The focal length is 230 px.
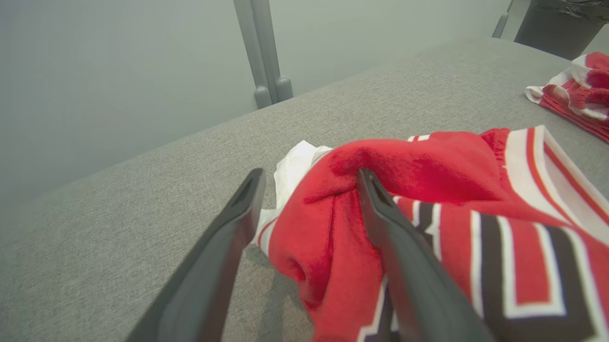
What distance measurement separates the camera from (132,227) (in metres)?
0.187

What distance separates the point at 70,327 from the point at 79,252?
58mm

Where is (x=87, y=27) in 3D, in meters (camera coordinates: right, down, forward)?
(-0.353, -0.223, 0.358)

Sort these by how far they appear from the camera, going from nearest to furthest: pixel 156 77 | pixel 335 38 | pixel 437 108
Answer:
pixel 437 108 → pixel 156 77 → pixel 335 38

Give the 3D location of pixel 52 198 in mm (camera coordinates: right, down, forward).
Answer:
(-259, 36, 226)

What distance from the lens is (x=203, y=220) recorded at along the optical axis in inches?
7.27

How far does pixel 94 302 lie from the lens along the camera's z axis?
0.148m

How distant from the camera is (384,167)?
0.305 feet

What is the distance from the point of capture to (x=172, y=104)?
50.2 centimetres

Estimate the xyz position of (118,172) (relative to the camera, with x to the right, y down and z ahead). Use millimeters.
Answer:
(-199, 10, 245)

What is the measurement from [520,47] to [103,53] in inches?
28.84

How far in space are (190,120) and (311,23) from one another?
367 mm

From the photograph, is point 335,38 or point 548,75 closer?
point 548,75

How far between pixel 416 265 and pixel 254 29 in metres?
0.551

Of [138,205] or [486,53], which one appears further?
[486,53]

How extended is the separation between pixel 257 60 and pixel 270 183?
16.83 inches

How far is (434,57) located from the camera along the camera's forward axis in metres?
0.376

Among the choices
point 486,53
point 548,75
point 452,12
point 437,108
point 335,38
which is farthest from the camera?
point 452,12

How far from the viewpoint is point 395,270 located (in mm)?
64

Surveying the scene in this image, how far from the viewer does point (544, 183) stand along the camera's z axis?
112mm

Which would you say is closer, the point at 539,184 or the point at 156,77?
the point at 539,184

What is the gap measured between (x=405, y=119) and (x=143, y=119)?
516mm

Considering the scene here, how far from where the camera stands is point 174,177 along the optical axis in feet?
0.735
